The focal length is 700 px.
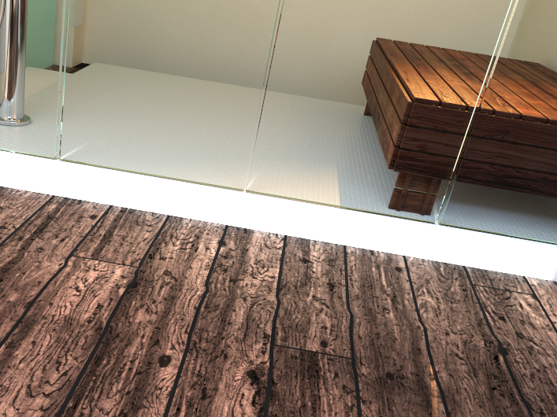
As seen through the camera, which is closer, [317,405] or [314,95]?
[317,405]

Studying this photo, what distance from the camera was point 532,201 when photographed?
243cm

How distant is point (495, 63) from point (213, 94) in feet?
2.96

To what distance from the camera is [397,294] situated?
2.21m

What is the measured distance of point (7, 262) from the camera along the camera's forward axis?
6.44 ft

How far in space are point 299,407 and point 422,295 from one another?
0.78 meters

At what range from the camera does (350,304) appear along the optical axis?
6.86 ft

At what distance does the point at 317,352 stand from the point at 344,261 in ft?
2.00

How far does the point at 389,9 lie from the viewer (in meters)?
2.21

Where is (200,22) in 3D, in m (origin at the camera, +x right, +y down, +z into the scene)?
(-0.25, -0.60, 2.25)

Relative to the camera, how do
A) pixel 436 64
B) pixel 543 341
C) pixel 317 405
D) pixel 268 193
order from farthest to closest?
pixel 268 193 > pixel 436 64 > pixel 543 341 > pixel 317 405

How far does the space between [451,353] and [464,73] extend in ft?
2.95

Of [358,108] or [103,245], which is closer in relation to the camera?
[103,245]

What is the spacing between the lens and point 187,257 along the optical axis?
2.19m

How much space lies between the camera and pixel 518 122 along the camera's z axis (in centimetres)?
232

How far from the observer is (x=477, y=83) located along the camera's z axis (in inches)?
89.7

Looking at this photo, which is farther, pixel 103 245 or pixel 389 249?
pixel 389 249

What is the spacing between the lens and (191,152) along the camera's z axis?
2.42 m

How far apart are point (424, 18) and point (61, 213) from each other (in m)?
1.34

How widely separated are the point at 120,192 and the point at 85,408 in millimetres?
1138

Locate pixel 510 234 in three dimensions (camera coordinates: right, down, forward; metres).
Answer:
(0.80, 0.09, 2.48)

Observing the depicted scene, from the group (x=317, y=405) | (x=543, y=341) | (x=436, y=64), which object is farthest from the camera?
(x=436, y=64)

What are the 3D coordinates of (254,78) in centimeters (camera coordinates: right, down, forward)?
(-8, -43, 231)
